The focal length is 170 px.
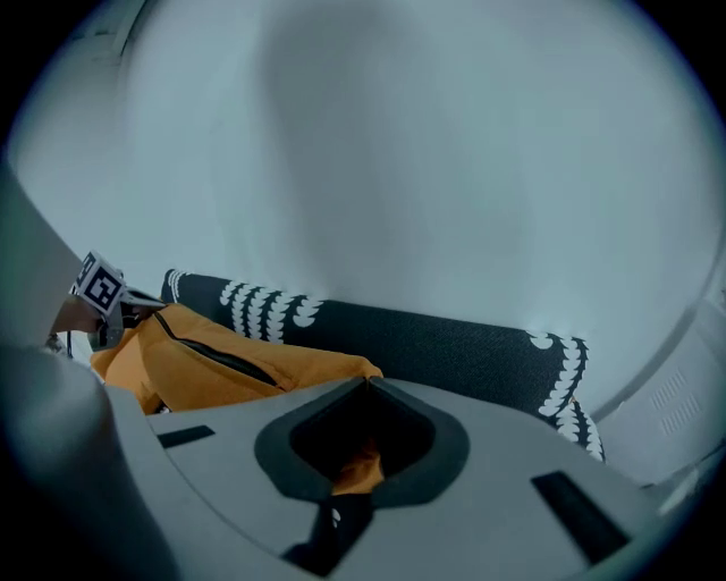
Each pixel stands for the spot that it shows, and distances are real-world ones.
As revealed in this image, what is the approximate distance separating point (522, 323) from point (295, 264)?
38.3 cm

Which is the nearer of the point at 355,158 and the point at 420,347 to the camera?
the point at 355,158

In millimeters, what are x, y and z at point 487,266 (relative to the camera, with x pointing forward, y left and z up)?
(185, -150, 32)

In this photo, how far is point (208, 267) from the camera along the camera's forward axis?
0.411 metres

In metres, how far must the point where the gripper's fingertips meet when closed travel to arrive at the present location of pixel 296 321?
0.215

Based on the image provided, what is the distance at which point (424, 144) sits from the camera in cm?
14.2

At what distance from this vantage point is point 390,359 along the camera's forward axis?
0.239m

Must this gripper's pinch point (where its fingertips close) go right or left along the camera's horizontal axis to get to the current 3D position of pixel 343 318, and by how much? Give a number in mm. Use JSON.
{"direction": "left", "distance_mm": 29}

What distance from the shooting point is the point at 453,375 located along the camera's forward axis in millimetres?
215

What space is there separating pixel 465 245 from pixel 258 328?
39.7 centimetres

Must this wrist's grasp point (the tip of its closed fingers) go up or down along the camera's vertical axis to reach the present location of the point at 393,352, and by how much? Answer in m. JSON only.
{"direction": "down", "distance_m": 0.035}

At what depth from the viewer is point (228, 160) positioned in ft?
0.712

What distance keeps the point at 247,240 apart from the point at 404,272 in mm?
311

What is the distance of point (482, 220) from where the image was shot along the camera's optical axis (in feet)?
0.531

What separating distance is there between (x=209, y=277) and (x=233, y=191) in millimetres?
322

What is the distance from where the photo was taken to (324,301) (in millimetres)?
291

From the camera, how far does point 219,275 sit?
403mm

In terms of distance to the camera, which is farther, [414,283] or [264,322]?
[264,322]

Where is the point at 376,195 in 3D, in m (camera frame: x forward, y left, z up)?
(0.189, -0.012, 0.116)

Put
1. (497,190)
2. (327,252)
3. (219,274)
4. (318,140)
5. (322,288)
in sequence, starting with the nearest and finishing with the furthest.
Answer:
1. (497,190)
2. (318,140)
3. (327,252)
4. (322,288)
5. (219,274)

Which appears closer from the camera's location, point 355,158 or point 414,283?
point 355,158

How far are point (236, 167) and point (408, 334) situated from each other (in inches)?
16.10

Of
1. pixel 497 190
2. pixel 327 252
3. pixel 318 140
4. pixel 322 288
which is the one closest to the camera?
pixel 497 190

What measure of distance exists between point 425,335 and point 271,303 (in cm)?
28.8

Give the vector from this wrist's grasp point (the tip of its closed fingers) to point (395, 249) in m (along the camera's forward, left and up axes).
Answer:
(0.110, -0.045, 0.109)

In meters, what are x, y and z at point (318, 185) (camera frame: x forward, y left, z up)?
(0.203, 0.064, 0.143)

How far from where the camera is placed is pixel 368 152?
16.4 centimetres
